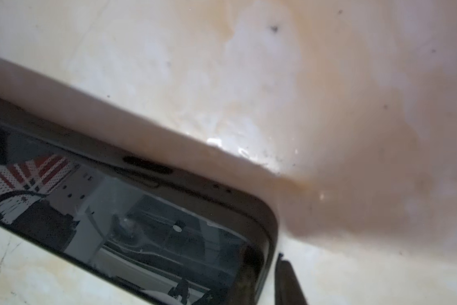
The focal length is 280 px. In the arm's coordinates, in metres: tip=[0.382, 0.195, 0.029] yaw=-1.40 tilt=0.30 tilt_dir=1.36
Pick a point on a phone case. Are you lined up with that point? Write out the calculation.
Phone case: pixel (194, 191)
Spot straight below the gripper: (271, 257)
Gap right in the picture: about -0.027 m
Gap up in the picture: about 0.026 m
Picture right, in the arm's axes = (cos(yaw), sin(yaw)) = (cos(-1.40), sin(-1.40)) = (0.170, -0.985)
Picture up, in the arm's axes = (-sin(yaw), cos(yaw)) = (0.985, 0.170)
Move = gap right * picture right + gap up * picture up = -0.027 * (0.170, -0.985) + 0.026 * (0.985, 0.170) = (0.021, 0.031) m
Target = tip + move = (0.382, 0.195) + (0.021, 0.031) = (0.403, 0.226) m
Length of the move = sqrt(0.021^2 + 0.031^2) = 0.037 m
Lined up (within 0.02 m)? 0.037 >= 0.02, so no
